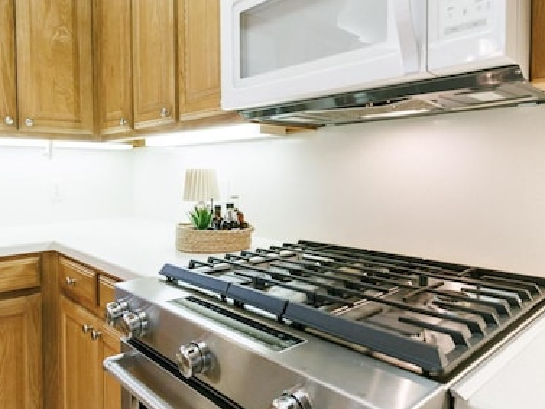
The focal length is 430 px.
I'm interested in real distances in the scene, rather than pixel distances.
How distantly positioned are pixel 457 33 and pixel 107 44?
177 centimetres

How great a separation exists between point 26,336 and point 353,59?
1720 mm

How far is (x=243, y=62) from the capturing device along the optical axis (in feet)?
3.90

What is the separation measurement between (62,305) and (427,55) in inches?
65.5

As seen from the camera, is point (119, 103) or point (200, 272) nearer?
point (200, 272)

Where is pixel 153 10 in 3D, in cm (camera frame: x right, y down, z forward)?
(-47, -76, 166)

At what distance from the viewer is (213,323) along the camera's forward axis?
0.84 m

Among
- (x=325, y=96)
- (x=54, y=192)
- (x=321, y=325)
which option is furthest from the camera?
(x=54, y=192)

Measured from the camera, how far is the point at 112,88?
2008 millimetres

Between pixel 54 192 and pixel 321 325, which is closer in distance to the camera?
pixel 321 325

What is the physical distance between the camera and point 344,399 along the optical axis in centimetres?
57

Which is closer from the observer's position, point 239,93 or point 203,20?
point 239,93

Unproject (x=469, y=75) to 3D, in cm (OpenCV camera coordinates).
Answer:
(36, -24, 77)

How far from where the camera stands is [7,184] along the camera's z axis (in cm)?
220

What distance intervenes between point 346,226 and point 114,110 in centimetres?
124

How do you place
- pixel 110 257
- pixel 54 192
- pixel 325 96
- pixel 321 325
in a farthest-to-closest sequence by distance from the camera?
pixel 54 192 > pixel 110 257 > pixel 325 96 > pixel 321 325

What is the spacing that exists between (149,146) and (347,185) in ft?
4.56

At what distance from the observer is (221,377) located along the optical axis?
792 mm

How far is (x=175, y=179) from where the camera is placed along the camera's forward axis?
2216mm

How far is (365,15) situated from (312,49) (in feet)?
0.52

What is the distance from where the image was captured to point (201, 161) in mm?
2027

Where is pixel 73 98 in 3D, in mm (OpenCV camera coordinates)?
(-972, -518, 2090)

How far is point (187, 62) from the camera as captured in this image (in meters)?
1.51
